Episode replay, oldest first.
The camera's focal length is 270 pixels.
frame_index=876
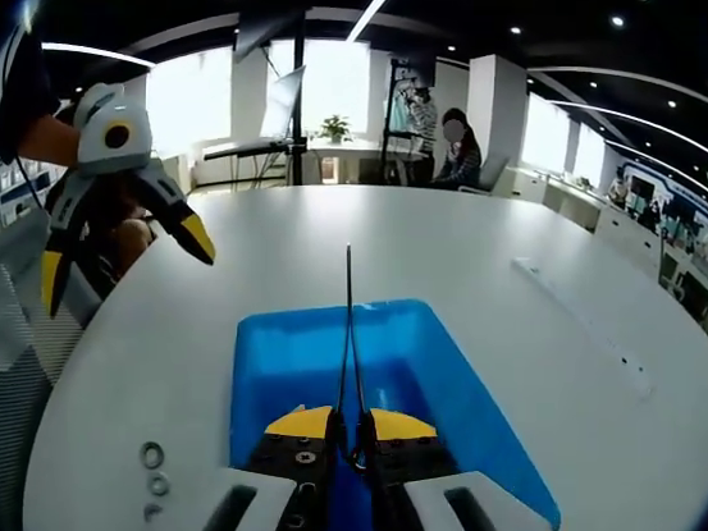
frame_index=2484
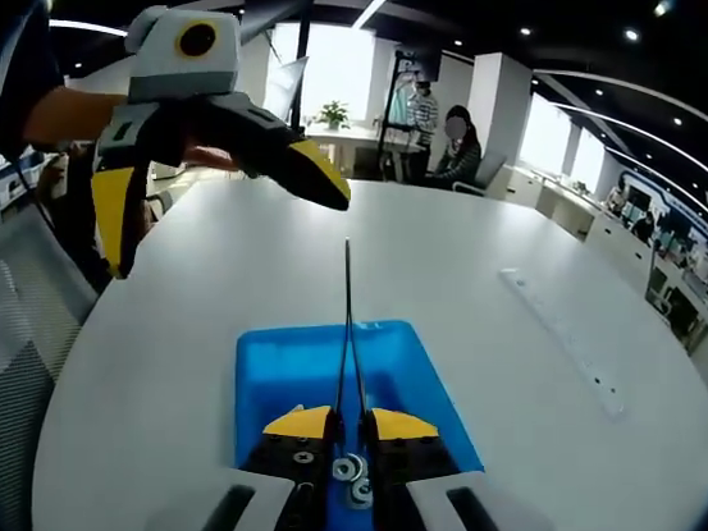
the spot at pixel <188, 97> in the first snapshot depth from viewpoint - 3.0 m.
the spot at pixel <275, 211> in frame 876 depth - 0.5 m.
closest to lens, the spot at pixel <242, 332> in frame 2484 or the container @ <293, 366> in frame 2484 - The container @ <293, 366> in frame 2484.
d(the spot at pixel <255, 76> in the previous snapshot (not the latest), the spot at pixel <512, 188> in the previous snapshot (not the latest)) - 4.1 m.
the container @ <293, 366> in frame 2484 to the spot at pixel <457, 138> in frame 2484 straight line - 2.2 m.
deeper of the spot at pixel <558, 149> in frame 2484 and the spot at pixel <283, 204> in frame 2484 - The spot at pixel <558, 149> in frame 2484.
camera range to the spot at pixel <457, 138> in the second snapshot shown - 1.9 m.
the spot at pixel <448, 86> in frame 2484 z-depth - 3.5 m.
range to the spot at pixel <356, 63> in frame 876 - 3.3 m.
